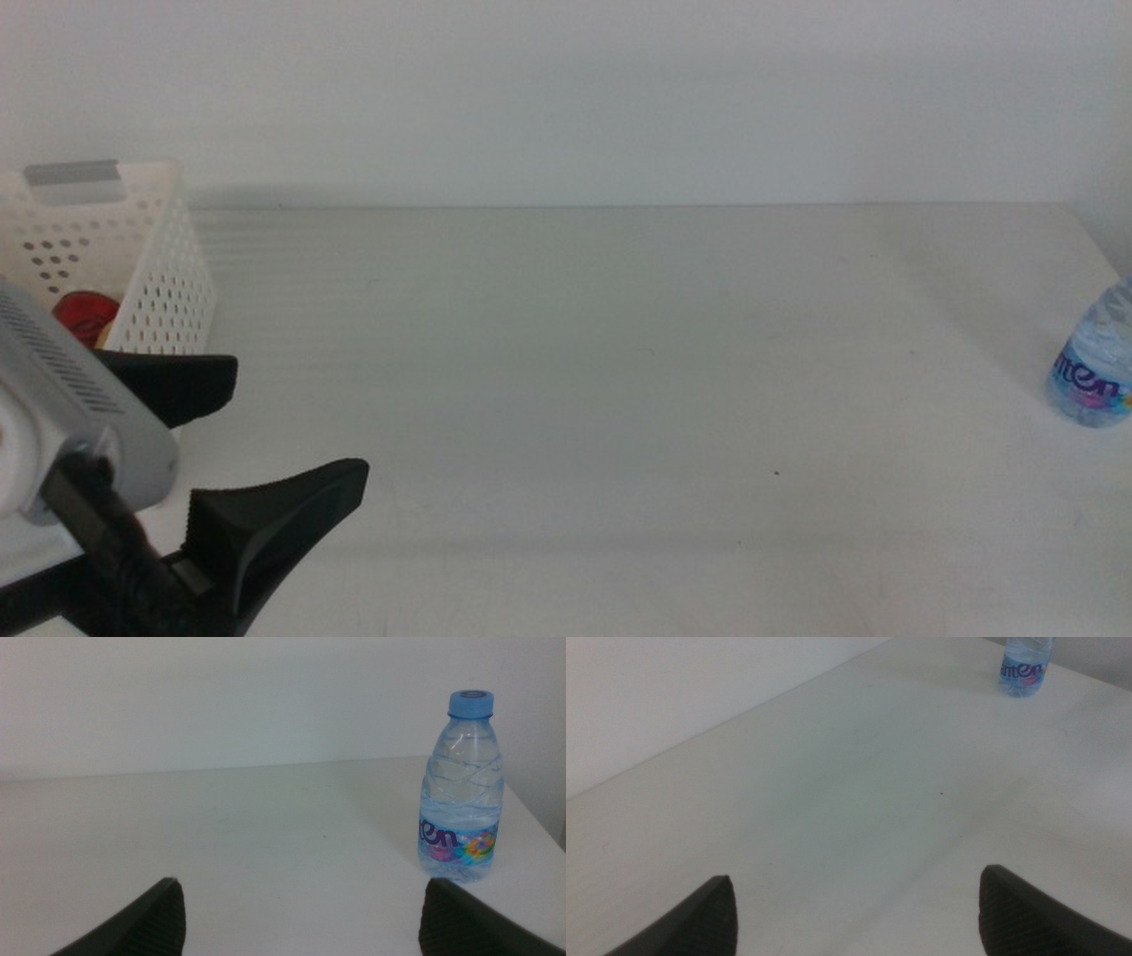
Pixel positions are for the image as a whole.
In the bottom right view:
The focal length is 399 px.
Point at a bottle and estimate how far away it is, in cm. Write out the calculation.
Location: (1026, 669)
Opposite edges: (1002, 659), (1045, 669)
Span in pixels = sqrt((1045 - 1002)^2 + (669 - 659)^2) = 44 px
Actual span ≈ 6.1 cm
Depth = focal length * actual span / span in pixels = 399 * 6.1 / 44 = 55.3 cm
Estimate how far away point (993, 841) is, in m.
0.433
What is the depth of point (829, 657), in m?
0.702
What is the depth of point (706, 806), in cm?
50.7
